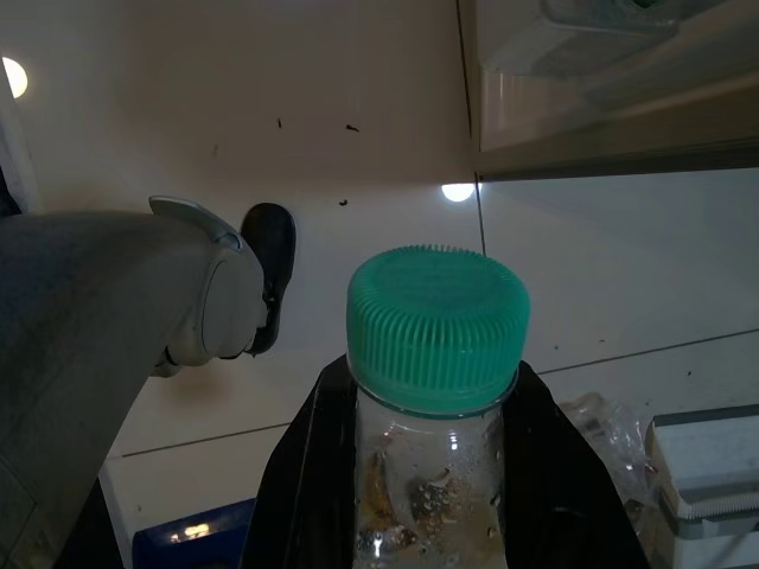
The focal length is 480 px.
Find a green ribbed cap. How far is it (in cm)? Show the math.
Location: (439, 314)
Edges: (347, 319), (523, 341)
Span in pixels = √((523 − 347)² + (341 − 319)²) = 177 px
Actual span ≈ 2.7 cm
Distance from the camera = focal length × actual span / span in pixels = 480 × 2.7 / 177 = 7.3 cm
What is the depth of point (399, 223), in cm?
67.9
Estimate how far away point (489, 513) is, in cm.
8.3
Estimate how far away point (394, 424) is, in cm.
7.6
